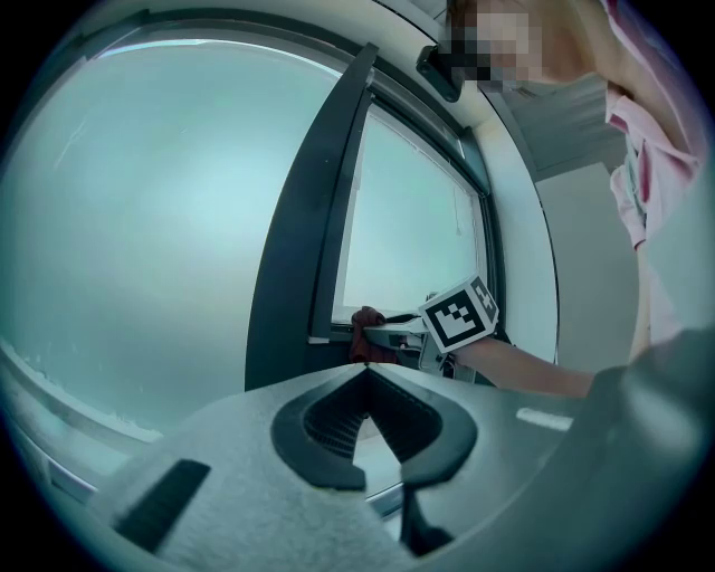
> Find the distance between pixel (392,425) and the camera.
Around 8.0 centimeters.
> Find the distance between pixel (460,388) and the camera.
Around 6.8 centimeters.
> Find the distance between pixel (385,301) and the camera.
Around 43.9 centimeters.
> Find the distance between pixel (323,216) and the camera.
Around 24.7 centimeters.
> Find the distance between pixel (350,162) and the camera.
Around 31.9 centimeters.
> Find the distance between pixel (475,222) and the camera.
Around 80.6 centimeters.
